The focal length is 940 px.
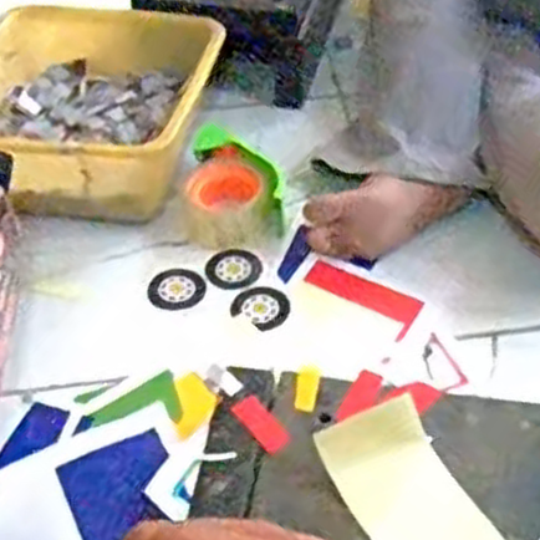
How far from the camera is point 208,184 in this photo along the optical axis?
39.15 inches

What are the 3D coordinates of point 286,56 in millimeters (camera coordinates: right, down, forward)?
(20, -252, 1093)

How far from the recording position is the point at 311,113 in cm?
112.0

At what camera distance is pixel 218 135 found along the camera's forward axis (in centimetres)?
100.8

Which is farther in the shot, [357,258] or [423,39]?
[423,39]

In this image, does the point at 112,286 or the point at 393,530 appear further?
the point at 112,286

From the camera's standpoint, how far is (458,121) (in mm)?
991

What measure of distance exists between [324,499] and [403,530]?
4.9 centimetres

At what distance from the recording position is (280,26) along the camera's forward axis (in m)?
1.076

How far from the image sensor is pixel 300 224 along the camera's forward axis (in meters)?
0.956

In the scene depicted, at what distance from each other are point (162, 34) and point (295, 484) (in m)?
0.671

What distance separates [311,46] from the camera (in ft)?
3.594

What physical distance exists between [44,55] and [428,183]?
0.470 m

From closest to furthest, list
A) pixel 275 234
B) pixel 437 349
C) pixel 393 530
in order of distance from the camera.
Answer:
1. pixel 393 530
2. pixel 437 349
3. pixel 275 234

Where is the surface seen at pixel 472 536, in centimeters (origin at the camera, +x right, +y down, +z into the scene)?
(10.9, 14.3, 51.9)

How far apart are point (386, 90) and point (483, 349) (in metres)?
0.333

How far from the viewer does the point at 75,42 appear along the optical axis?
1088 millimetres

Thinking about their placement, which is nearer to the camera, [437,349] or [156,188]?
[437,349]

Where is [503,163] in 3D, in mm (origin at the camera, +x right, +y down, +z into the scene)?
(240, -109, 956)

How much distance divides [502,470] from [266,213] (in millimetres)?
463

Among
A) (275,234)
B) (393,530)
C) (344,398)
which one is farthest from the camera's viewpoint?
(275,234)

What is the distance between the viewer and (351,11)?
126.7 cm

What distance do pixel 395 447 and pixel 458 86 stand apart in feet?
1.881
